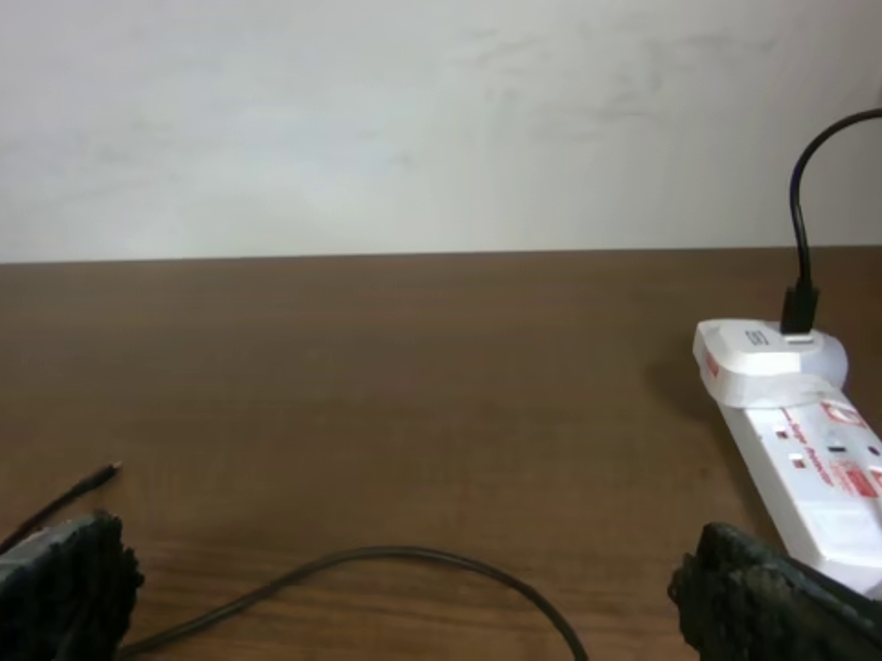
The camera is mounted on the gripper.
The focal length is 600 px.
Depth-wise, along the approach, the socket @ 811,458 lies in front of the fingers by 178 millimeters.
Laterally, the socket @ 811,458 lies away from the gripper tips by 203 millimeters to the right.
